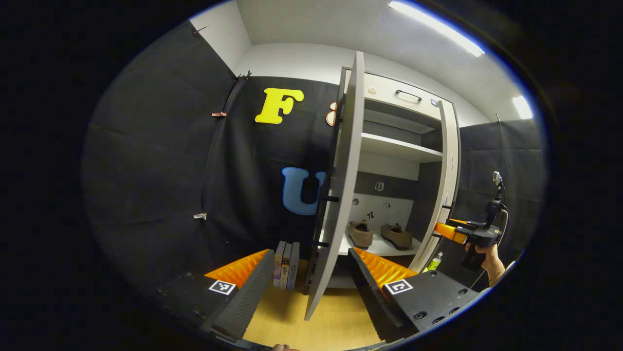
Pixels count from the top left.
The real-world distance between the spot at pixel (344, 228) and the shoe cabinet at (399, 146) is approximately 473 millimeters.
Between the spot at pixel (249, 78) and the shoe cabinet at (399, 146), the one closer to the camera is the shoe cabinet at (399, 146).
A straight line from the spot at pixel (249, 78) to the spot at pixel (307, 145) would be 782 millimeters long.
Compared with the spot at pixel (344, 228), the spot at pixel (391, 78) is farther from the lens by 224 millimeters.
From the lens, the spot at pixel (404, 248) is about 497 millimeters away.
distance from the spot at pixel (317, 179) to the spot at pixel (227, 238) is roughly 772 millimeters
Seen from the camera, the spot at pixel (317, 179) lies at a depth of 954 millimeters.
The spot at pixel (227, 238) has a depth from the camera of 887 millimeters.
